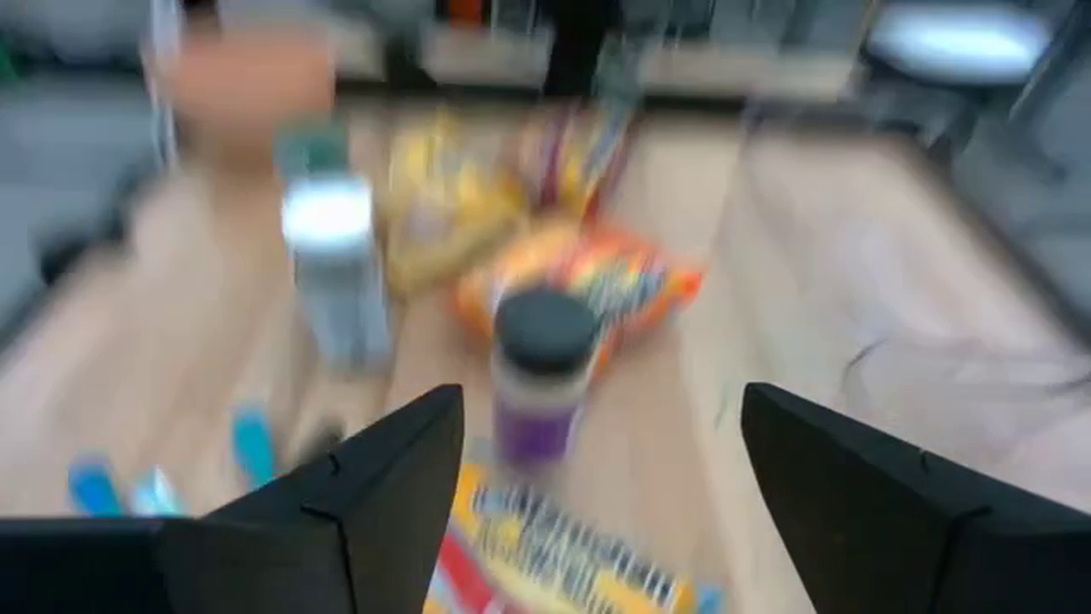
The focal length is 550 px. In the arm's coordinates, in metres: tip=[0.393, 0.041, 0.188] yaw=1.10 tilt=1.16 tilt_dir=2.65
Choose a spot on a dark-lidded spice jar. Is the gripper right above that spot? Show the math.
Dark-lidded spice jar: pixel (542, 384)
Spot straight below the gripper: below the picture
Gap right in the picture ≈ -0.008 m
Gap up in the picture ≈ 0.078 m
Picture right, in the arm's axes = (cos(yaw), sin(yaw)) = (cos(1.10), sin(1.10)) = (0.454, 0.891)
Picture up, in the arm's axes = (-sin(yaw), cos(yaw)) = (-0.891, 0.454)
Move = gap right * picture right + gap up * picture up = -0.008 * (0.454, 0.891) + 0.078 * (-0.891, 0.454) = (-0.073, 0.028) m
New position = tip + move = (0.393, 0.041) + (-0.073, 0.028) = (0.320, 0.069) m
Distance to move = sqrt((-0.073)^2 + 0.028^2) = 0.078 m
Lined up (within 0.02 m)? 0.078 >= 0.02, so no
